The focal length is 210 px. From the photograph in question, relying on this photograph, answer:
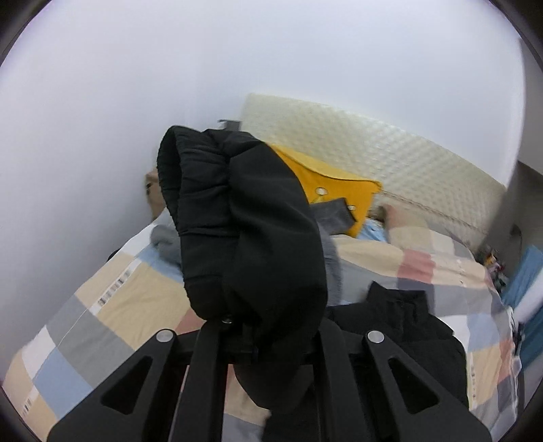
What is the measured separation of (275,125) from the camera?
101.0 cm

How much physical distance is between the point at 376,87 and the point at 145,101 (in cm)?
123.4

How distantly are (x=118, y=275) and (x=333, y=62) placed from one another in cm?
131.7

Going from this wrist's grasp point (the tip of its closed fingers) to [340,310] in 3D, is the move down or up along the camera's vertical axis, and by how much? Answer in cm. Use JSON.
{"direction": "down", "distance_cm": 17.1}

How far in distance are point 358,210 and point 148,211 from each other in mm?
1216

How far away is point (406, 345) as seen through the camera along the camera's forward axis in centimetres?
36.9

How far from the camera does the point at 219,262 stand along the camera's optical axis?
0.273 ft

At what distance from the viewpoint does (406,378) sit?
43 mm

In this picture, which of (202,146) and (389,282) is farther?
(389,282)

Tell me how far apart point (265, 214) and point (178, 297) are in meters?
0.506

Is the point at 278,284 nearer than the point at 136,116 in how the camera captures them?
Yes

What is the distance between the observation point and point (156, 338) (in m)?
0.062

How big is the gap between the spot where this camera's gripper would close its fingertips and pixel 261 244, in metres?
0.062

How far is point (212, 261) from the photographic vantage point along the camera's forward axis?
0.276 feet

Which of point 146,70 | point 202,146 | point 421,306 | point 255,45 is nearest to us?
point 202,146

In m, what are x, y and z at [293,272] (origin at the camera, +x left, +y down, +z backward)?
(-0.008, 0.016, -0.068)

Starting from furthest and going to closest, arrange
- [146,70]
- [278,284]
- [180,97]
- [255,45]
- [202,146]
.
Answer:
[180,97]
[255,45]
[146,70]
[202,146]
[278,284]

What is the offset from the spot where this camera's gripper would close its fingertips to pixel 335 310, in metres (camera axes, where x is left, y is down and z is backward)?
(-0.159, 0.170, -0.318)

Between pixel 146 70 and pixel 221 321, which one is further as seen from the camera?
pixel 146 70

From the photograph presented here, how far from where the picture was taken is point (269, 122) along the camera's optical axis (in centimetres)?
101.5

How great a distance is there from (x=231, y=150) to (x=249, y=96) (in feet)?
3.681

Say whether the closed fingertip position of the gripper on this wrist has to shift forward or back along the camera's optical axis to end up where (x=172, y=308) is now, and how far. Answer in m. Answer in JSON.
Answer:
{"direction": "forward", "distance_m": 0.326}

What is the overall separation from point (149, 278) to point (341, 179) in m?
0.871

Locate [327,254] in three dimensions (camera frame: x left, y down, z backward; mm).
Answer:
(-169, 88, -583)

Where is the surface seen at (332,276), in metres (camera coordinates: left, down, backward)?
(-0.174, 0.143, -0.544)

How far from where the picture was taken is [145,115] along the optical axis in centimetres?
89.9

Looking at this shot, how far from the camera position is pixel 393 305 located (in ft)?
1.483
